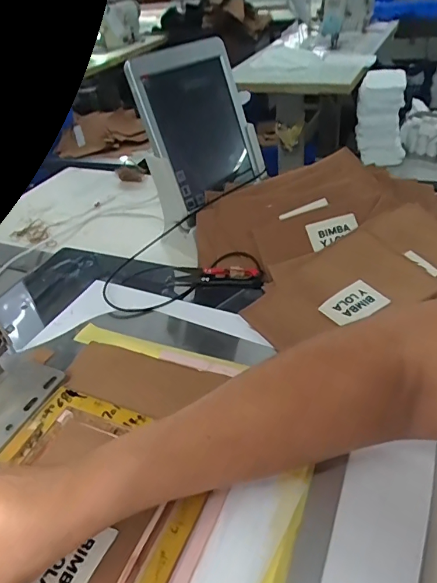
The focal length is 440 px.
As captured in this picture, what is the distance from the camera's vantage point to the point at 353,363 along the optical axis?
0.28 m

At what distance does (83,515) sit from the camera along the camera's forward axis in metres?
0.25

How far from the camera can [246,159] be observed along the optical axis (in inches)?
24.64

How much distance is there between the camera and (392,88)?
1519 millimetres

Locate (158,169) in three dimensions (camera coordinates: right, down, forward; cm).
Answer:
(-7.6, -15.3, 55.5)

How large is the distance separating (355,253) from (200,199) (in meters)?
0.22

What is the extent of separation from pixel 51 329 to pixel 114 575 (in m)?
0.27

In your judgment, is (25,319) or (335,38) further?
(335,38)

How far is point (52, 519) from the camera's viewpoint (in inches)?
9.88

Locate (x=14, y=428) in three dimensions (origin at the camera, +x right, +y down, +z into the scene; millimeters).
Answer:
(-169, 114, 368)

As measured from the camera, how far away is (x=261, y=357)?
1.386 ft

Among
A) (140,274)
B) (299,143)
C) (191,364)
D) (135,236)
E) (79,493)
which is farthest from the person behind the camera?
(299,143)

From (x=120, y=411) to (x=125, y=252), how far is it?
0.30 metres

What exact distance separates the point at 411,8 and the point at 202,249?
2.55 metres

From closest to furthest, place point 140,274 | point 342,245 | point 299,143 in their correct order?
point 342,245 → point 140,274 → point 299,143

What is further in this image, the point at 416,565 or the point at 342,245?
the point at 342,245

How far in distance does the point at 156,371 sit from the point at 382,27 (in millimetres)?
2587

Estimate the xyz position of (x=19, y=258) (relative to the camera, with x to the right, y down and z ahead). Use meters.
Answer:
(-0.283, -0.047, 0.630)

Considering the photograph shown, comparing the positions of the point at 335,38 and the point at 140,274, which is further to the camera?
the point at 335,38

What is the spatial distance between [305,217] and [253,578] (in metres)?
0.37

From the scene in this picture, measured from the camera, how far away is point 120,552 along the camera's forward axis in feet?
0.96

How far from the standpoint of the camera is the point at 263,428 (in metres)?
0.27

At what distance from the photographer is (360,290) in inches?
17.61
